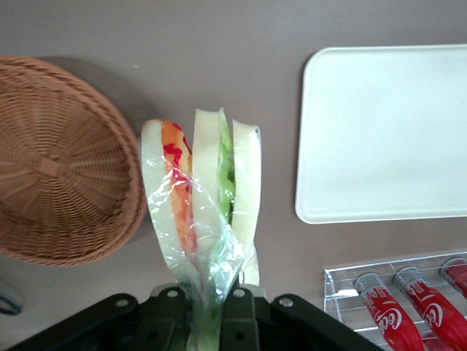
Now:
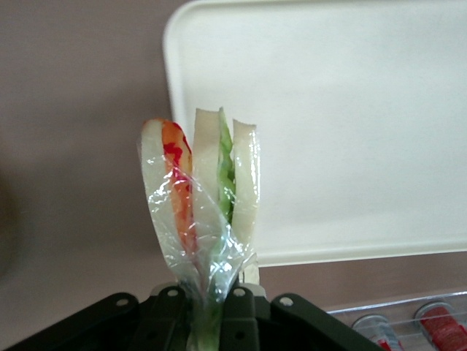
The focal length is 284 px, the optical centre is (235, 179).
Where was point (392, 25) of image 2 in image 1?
[438, 63]
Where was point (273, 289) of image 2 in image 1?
[342, 242]
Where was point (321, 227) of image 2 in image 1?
[381, 195]
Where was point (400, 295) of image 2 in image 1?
[431, 251]
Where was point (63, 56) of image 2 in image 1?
[236, 77]
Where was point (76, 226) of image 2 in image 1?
hidden
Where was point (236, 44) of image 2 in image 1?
[343, 72]
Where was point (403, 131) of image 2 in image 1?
[441, 130]
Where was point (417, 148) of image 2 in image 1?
[449, 141]
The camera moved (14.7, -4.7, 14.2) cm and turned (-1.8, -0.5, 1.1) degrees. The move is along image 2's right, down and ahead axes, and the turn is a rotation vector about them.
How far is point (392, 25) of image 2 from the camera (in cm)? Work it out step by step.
In image 1: (438, 63)
Lens distortion: small
Without the rotation = (438, 63) rotated by (1.8, 0.5, -1.1) degrees = (442, 48)
Parallax in x = 442 − 392 = 50 px
Pixels from centre = 442 − 235 = 207 px
Depth = (focal length × move right − pixels from centre × move ahead) ÷ parallax = (284 × 14.7 − 207 × 14.2) ÷ 50 = (4174.8 − 2939.4) ÷ 50 = 1235.4 ÷ 50 = 24.7 cm
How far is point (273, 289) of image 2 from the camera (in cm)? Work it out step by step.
In image 1: (342, 242)
Lens distortion: small
Without the rotation = (342, 242) rotated by (1.8, 0.5, -1.1) degrees = (345, 231)
Parallax in x = 345 − 273 = 72 px
Pixels from centre = 345 − 235 = 110 px
Depth = (focal length × move right − pixels from centre × move ahead) ÷ parallax = (284 × 14.7 − 110 × 14.2) ÷ 72 = (4174.8 − 1562) ÷ 72 = 2612.8 ÷ 72 = 36.3 cm
